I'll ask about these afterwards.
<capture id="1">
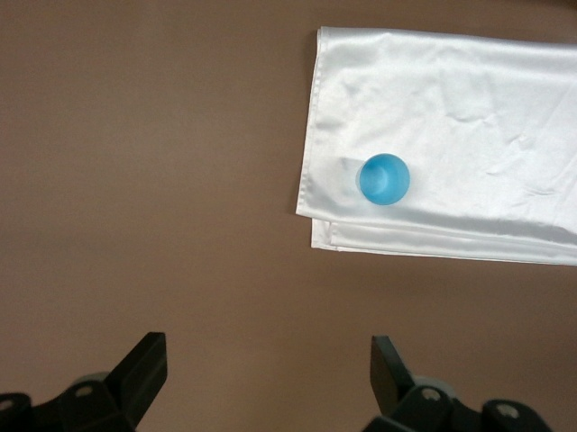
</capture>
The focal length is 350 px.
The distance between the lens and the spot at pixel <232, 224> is 0.599 m.
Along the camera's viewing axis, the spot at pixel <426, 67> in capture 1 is 0.562 m out.
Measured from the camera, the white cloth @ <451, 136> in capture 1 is 0.576 m away.
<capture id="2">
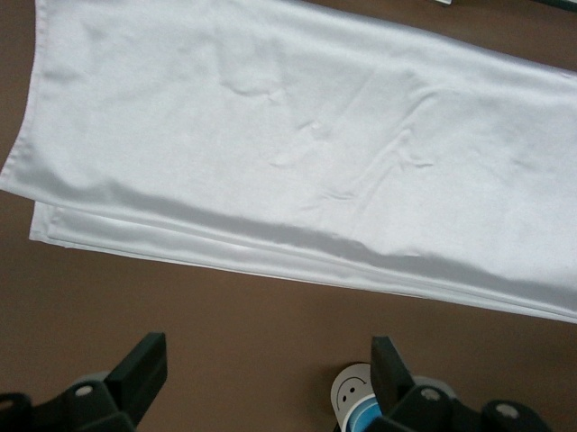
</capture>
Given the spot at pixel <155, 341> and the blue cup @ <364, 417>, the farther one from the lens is the blue cup @ <364, 417>.
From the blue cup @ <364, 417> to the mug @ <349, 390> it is 0.041 m.
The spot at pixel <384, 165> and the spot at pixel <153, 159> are 0.302 m apart.
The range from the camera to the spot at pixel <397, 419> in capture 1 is 0.091 m.
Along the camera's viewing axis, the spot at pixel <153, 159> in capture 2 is 0.443 m out.
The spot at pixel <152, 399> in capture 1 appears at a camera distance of 0.134 m.
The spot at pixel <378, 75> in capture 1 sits 0.564 m from the camera.
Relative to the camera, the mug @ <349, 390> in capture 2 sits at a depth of 0.444 m.
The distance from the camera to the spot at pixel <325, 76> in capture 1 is 0.561 m.
